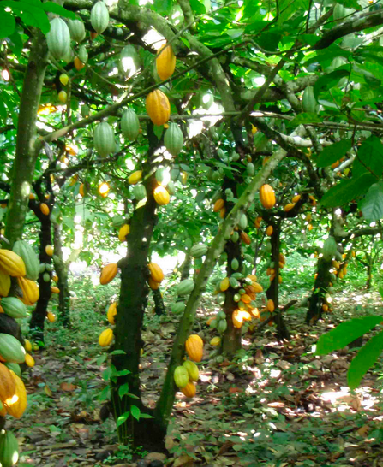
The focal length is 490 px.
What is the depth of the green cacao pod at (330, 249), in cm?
397.1
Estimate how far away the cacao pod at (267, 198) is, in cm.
296.1
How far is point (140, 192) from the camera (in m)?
2.420
